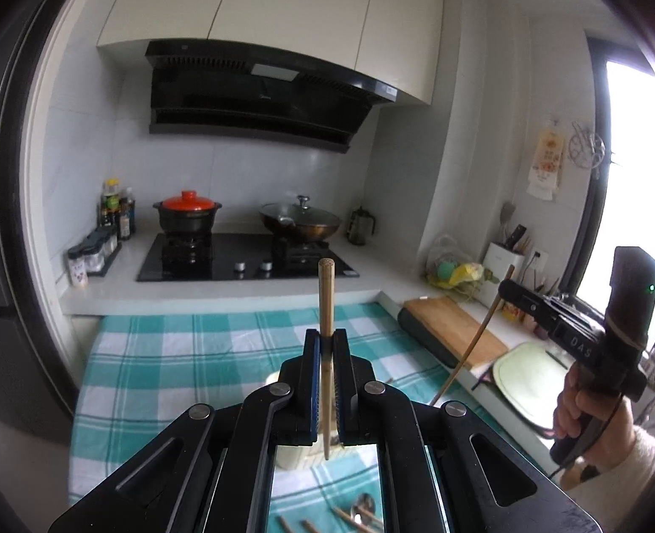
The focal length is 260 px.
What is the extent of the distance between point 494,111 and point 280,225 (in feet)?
3.302

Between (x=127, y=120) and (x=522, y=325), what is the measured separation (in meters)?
1.838

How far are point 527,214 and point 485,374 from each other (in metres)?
0.739

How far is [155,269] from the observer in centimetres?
68.5

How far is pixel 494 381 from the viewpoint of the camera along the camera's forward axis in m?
0.495

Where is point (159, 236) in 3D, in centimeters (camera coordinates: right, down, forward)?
(-69.3, -12.8, 91.6)

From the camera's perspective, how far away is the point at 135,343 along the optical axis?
0.479 metres

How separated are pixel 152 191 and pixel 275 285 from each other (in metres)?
0.729

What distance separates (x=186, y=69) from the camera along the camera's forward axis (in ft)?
1.989

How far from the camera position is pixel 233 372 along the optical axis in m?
0.503

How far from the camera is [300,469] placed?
333 millimetres

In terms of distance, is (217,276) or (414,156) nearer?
(217,276)

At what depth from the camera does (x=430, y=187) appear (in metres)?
0.953

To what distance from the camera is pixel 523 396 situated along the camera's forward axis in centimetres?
44.5

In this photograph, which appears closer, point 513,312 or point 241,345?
point 241,345

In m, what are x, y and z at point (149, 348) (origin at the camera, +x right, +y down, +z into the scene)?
(-0.416, 0.190, 0.485)

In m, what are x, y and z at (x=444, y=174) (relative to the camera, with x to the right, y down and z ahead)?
(0.462, -0.364, 0.917)

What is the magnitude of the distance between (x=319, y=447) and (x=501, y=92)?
131.6 cm

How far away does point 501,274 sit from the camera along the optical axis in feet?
2.832

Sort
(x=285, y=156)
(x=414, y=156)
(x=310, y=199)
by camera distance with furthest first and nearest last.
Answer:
1. (x=310, y=199)
2. (x=285, y=156)
3. (x=414, y=156)

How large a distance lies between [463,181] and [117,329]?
1.321 metres

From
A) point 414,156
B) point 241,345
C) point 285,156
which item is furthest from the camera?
point 285,156
